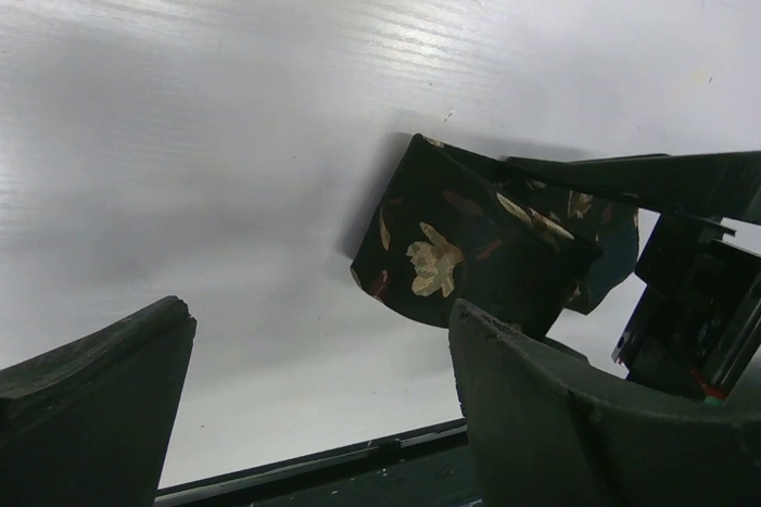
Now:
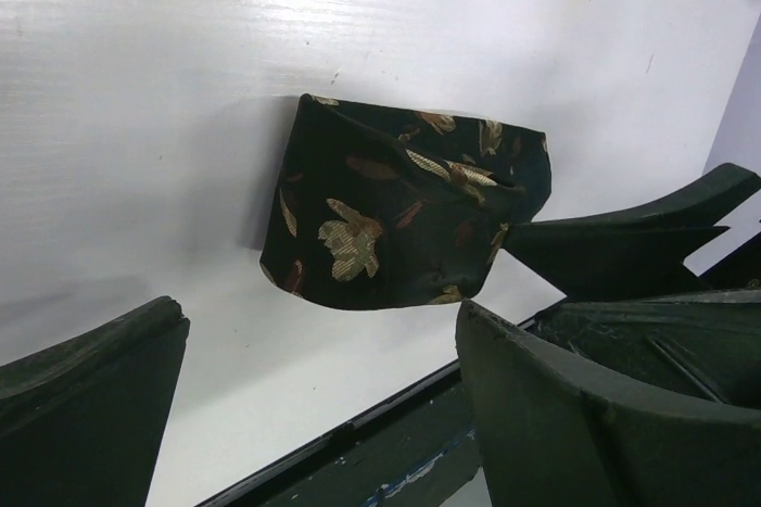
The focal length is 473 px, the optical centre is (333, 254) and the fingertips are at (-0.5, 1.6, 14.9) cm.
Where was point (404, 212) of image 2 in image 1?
[485, 246]
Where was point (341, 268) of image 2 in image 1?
[420, 284]
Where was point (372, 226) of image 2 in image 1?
[455, 253]
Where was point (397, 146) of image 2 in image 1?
[490, 189]
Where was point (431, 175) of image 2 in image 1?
[515, 219]
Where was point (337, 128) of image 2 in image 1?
[439, 166]
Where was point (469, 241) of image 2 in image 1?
[539, 285]
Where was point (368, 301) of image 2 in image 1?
[439, 318]
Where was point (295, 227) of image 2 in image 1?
[388, 242]
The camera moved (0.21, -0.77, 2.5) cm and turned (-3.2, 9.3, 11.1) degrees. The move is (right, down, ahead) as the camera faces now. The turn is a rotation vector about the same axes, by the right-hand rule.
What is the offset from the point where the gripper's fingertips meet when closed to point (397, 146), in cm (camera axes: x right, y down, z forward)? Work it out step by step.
In image 1: (490, 189)
Lens distortion: small
Corrected for the turn = (490, 189) rotated by (3.2, -9.3, -11.1) degrees = (393, 144)
Shift in x = 393 - 397 = -4 px, too small to triangulate
Depth by eye ≈ 15.0 cm
Right of the camera = (x - centre x) * depth / focal length = (397 - 333) * 15.0 / 473 = 2.0 cm
Down from the camera = (y - centre y) * depth / focal length = (146 - 254) * 15.0 / 473 = -3.4 cm
From the fingertips = (right, down, depth) - fingertips = (2.0, -3.4, 15.0) - (-0.5, 1.6, 14.9) = (2.5, -5.0, 0.1) cm
Between the fingers? no
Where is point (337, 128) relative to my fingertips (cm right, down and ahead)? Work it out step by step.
In image 1: (439, 166)
Lens distortion: small
Corrected for the turn = (439, 166) rotated by (3.2, -9.3, -11.1) degrees = (341, 129)
Shift in x = 341 - 337 = 4 px, too small to triangulate
Depth by eye ≈ 15.4 cm
Right of the camera = (x - centre x) * depth / focal length = (337 - 333) * 15.4 / 473 = 0.1 cm
Down from the camera = (y - centre y) * depth / focal length = (128 - 254) * 15.4 / 473 = -4.1 cm
From the fingertips = (right, down, depth) - fingertips = (0.1, -4.1, 15.4) - (-0.5, 1.6, 14.9) = (0.6, -5.7, 0.5) cm
Between the fingers? no
